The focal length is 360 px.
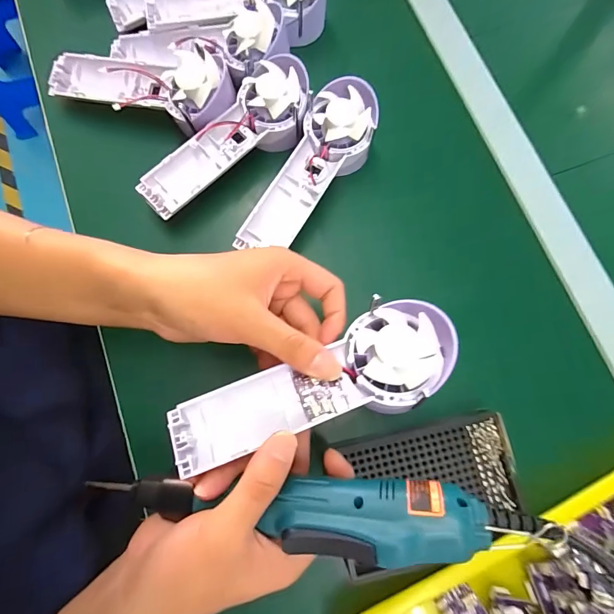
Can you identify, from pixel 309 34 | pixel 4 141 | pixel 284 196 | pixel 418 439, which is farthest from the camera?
pixel 4 141

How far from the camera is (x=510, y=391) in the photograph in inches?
20.25

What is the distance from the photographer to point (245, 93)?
1.073 feet

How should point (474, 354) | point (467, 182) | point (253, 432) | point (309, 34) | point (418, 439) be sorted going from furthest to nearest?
point (474, 354), point (467, 182), point (309, 34), point (418, 439), point (253, 432)

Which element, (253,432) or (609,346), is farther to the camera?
(609,346)

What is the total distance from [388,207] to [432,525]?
471 millimetres

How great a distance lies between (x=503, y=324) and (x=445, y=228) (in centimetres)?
16.5

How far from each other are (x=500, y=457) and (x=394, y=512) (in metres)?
0.139

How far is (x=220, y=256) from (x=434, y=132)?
38.7 cm

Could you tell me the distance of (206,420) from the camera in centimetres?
22.4

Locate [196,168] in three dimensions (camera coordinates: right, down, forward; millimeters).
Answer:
(-101, -127, 330)

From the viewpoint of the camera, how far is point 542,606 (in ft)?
0.834

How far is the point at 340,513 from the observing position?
0.191 meters

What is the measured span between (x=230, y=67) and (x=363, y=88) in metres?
0.125

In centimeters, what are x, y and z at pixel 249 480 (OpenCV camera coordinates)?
(-3.0, 9.2, 19.0)

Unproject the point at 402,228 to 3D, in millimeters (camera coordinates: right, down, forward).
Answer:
(149, -124, 565)

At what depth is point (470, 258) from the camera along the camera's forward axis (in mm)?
530

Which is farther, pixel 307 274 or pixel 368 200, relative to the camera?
pixel 368 200

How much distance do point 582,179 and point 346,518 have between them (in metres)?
0.650

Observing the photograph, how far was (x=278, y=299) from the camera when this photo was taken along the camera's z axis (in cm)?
24.7

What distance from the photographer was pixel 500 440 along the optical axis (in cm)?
27.8

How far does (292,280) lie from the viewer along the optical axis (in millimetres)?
236

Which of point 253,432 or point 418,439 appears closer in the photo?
point 253,432
